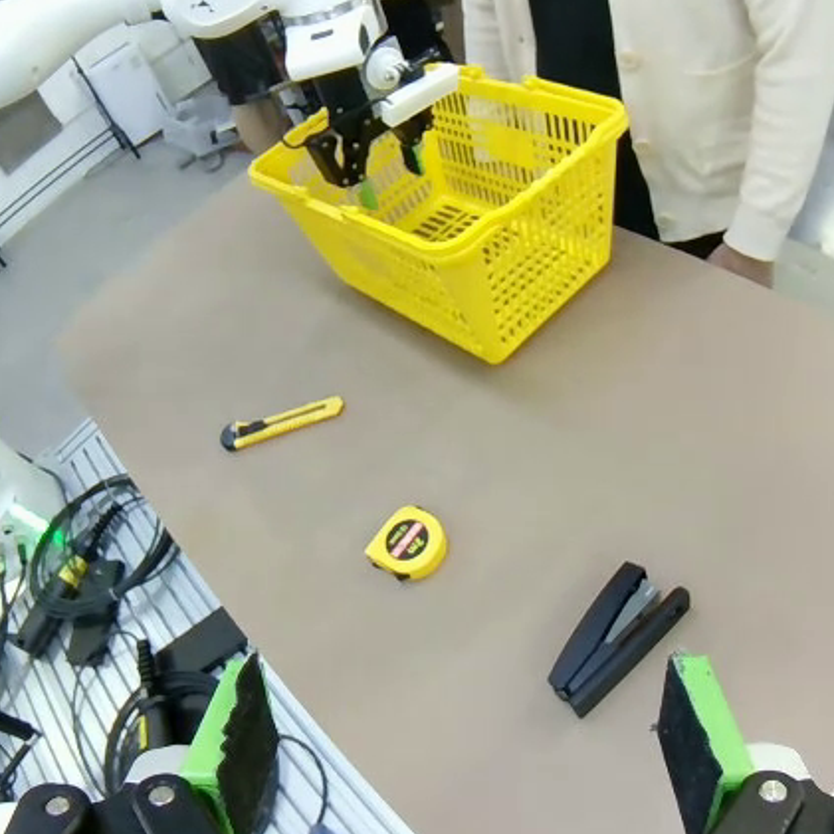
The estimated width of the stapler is 53 millimeters.
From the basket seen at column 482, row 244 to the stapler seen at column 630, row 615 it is 311 millimeters.
